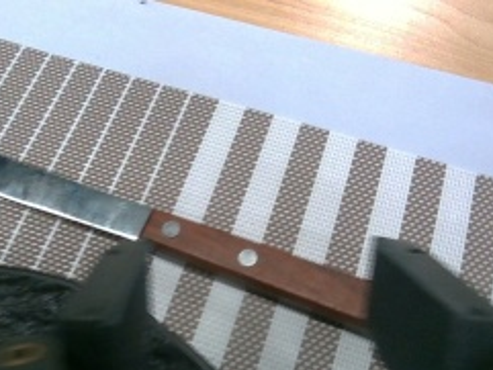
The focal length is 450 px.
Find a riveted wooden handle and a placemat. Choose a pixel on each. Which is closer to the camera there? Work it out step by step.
Riveted wooden handle: at (307, 285), depth ≈ 14.0 cm
Placemat: at (303, 189), depth ≈ 16.3 cm
Compare the depths: 14.0 < 16.3
Closer to the camera: riveted wooden handle
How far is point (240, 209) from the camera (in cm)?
16.1
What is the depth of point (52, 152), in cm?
17.0
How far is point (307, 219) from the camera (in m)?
0.159
